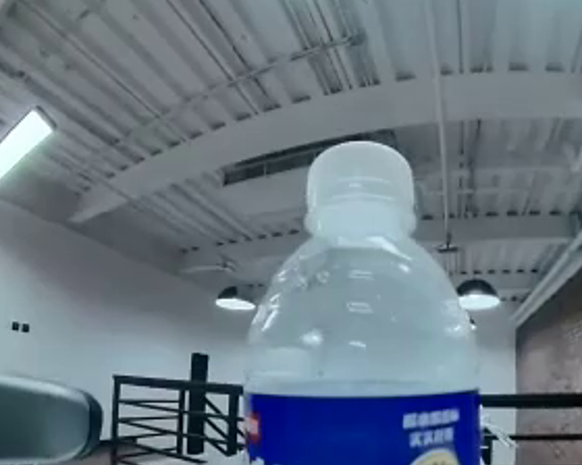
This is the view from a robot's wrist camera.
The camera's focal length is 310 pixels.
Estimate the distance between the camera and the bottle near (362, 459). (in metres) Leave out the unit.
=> 0.05
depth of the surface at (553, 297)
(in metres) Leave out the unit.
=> 3.04
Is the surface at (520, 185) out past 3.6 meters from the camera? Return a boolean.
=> false
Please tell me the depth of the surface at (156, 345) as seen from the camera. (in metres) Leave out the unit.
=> 4.22
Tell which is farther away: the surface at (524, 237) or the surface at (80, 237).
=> surface at (80, 237)
